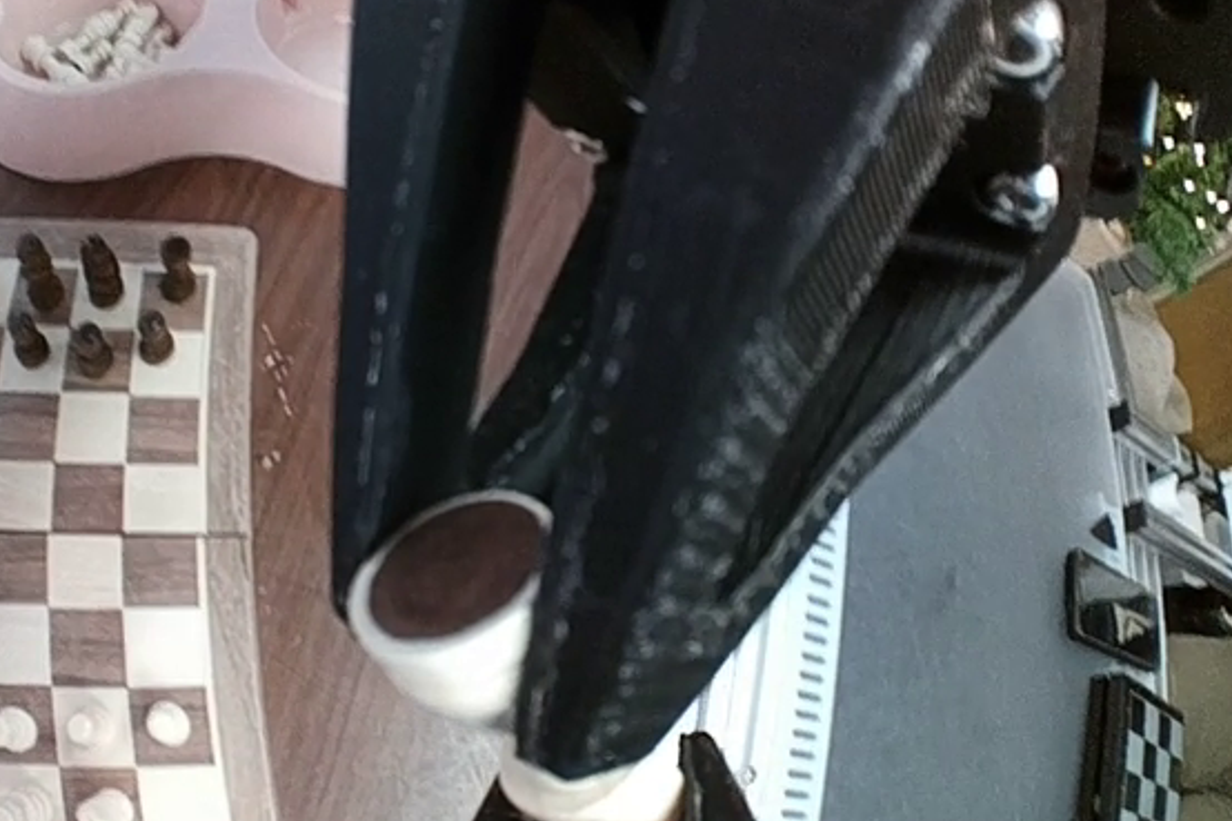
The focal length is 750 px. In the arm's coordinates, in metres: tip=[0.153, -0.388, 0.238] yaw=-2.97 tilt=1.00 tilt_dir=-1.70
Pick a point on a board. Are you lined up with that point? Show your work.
Board: at (65, 510)
Where the gripper would land if it went straight down: (383, 749)
Error right in the image ≈ -0.140 m
Error up in the image ≈ 0.068 m
Image right, in the arm's axes = (cos(yaw), sin(yaw)) = (cos(-2.97), sin(-2.97)) = (-0.985, -0.171)
Image up, in the arm's axes = (-sin(yaw), cos(yaw)) = (0.171, -0.985)
Move = error right × image right + error up × image up = -0.140 × (-0.985, -0.171) + 0.068 × (0.171, -0.985) = (0.150, -0.043) m
Target = tip + move = (0.153, -0.388) + (0.150, -0.043) = (0.303, -0.431) m
Distance to move = √(0.150² + (-0.043)²) = 0.156 m
Lined up (within 0.02 m)? 0.156 ≥ 0.02, so no
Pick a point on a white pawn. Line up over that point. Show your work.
White pawn: at (12, 728)
Where the gripper would land if it went straight down: (383, 749)
Error right in the image ≈ -0.145 m
Error up in the image ≈ -0.017 m (measured parallel to the ground, though from here the point appears above the landing spot)
Image right, in the arm's axes = (cos(yaw), sin(yaw)) = (cos(-2.97), sin(-2.97)) = (-0.985, -0.171)
Image up, in the arm's axes = (-sin(yaw), cos(yaw)) = (0.171, -0.985)
Move = error right × image right + error up × image up = -0.145 × (-0.985, -0.171) + (-0.017) × (0.171, -0.985) = (0.140, 0.042) m
Target = tip + move = (0.153, -0.388) + (0.140, 0.042) = (0.293, -0.346) m
Distance to move = √(0.140² + 0.042²) = 0.146 m
Lined up before moving (within 0.02 m)? 0.146 ≥ 0.02, so no
